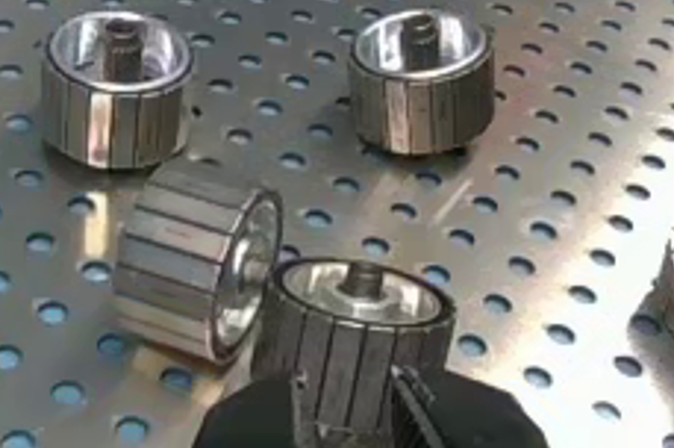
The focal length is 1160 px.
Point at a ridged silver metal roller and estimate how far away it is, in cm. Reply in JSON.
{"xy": [116, 69], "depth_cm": 27.7}
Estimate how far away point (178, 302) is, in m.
0.22
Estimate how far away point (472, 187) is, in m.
0.29
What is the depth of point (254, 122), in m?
0.30
